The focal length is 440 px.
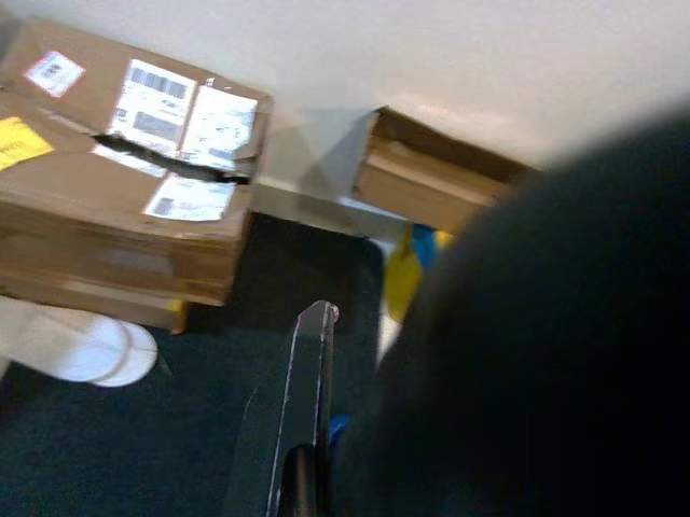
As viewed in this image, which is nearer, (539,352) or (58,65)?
(539,352)

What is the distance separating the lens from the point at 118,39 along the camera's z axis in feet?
2.22

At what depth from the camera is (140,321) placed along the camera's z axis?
754 millimetres

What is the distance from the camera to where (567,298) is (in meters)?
0.07

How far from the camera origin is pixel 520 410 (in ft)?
0.22

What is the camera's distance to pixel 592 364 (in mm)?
65

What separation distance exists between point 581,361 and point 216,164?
27.55 inches

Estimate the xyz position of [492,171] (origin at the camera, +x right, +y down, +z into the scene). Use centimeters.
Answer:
(25.1, -15.1, 76.1)

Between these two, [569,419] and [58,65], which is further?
[58,65]

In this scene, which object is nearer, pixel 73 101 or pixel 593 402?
pixel 593 402

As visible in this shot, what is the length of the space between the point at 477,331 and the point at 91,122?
71.3 cm

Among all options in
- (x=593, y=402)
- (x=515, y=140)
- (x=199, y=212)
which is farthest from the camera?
(x=515, y=140)

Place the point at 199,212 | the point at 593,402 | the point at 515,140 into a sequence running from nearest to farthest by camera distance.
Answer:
the point at 593,402
the point at 199,212
the point at 515,140

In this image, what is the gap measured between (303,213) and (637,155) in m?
0.90

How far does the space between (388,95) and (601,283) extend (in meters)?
0.71

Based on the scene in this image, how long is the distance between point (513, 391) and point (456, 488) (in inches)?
0.69

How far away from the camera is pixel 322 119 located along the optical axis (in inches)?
30.28

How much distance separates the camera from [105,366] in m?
0.72

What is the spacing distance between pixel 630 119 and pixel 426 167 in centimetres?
35.0

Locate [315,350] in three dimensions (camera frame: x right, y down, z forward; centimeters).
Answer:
(-0.7, 1.9, 9.0)

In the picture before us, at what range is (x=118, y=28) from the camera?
66.3 centimetres

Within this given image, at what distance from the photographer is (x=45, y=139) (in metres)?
0.58

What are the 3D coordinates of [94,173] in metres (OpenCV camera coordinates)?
(-0.346, -0.114, 0.587)
